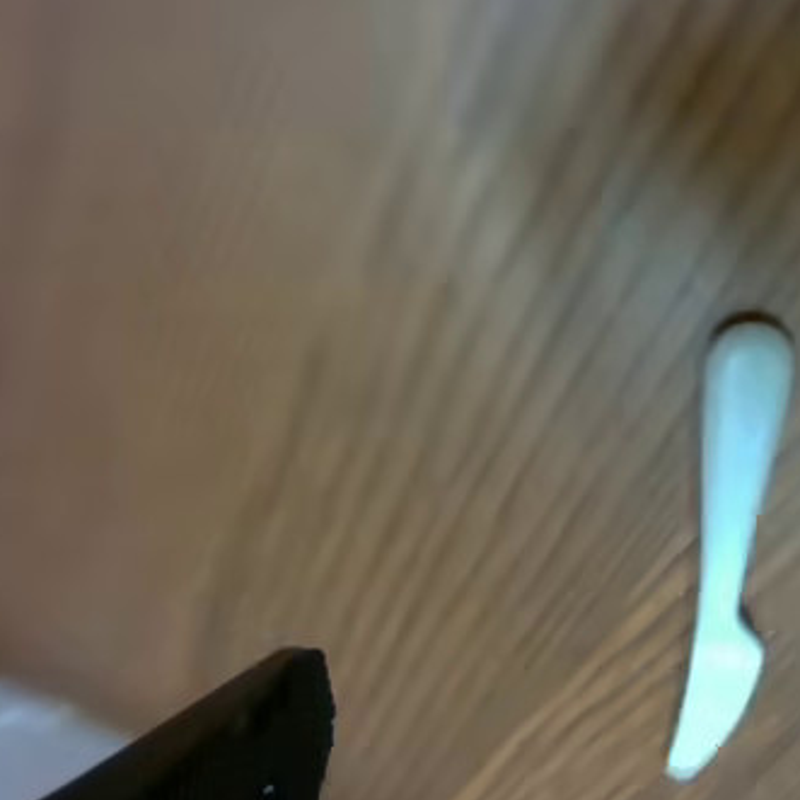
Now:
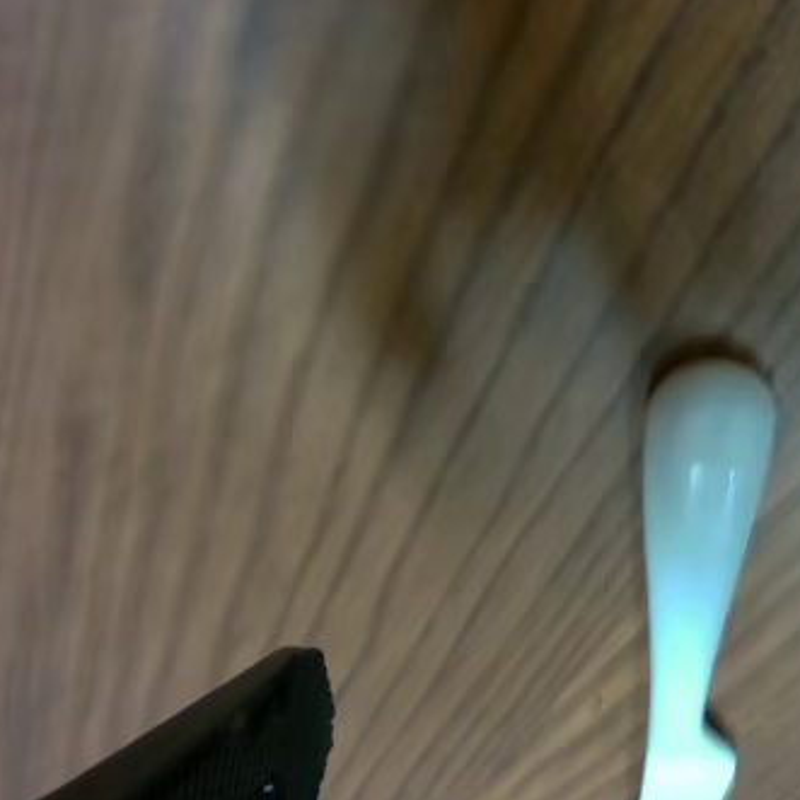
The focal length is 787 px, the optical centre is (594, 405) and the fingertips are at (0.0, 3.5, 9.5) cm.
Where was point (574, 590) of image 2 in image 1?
[648, 500]
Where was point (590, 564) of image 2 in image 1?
[662, 477]
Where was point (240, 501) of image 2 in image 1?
[418, 422]
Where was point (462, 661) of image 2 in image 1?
[558, 560]
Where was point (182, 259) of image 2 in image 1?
[412, 243]
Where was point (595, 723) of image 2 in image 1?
[656, 618]
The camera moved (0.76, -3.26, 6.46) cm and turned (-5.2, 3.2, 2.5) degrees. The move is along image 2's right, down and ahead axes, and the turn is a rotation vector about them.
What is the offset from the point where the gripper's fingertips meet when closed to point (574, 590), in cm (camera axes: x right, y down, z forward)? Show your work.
Same point in image 1: (648, 500)
Lens distortion: small
Without the rotation = (648, 500) rotated by (5.2, -3.2, -2.5) degrees = (606, 427)
Disparity in y = 427 − 590 = -163 px
Pixels from centre = 427 − 405 = 22 px
Depth = (focal length × move down − pixels from centre × move ahead) ÷ disparity = (787 × (-3.26) − 22 × 6.46) ÷ (-163) = (-2565.62 − 142.12) ÷ (-163) = -2707.74 ÷ (-163) = 16.6 cm
Right of the camera = (x − centre x) × depth ÷ focal length = (574 − 594) × 16.6 ÷ 787 = -0.4 cm
Down from the camera = (y − centre y) × depth ÷ focal length = (590 − 405) × 16.6 ÷ 787 = 3.9 cm
From the fingertips = (right, down, depth) − fingertips = (-0.4, 3.9, 16.6) − (0.0, 3.5, 9.5) = (-0.4, 0.4, 7.1) cm
Between the fingers? no
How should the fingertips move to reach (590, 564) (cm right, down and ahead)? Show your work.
Same point in image 1: (662, 477)
Lens distortion: small
Without the rotation = (662, 477) rotated by (5.2, -3.2, -2.5) degrees = (619, 403)
Disparity in y = 403 − 564 = -161 px
Pixels from centre = 403 − 405 = -2 px
Depth = (focal length × move down − pixels from centre × move ahead) ÷ disparity = (787 × (-3.26) − (-2) × 6.46) ÷ (-161) = (-2565.62 − (-12.92)) ÷ (-161) = -2552.7 ÷ (-161) = 15.9 cm
Right of the camera = (x − centre x) × depth ÷ focal length = (590 − 594) × 15.9 ÷ 787 = -0.1 cm
Down from the camera = (y − centre y) × depth ÷ focal length = (564 − 405) × 15.9 ÷ 787 = 3.2 cm
From the fingertips = (right, down, depth) − fingertips = (-0.1, 3.2, 15.9) − (0.0, 3.5, 9.5) = (-0.1, -0.3, 6.4) cm
Between the fingers? no
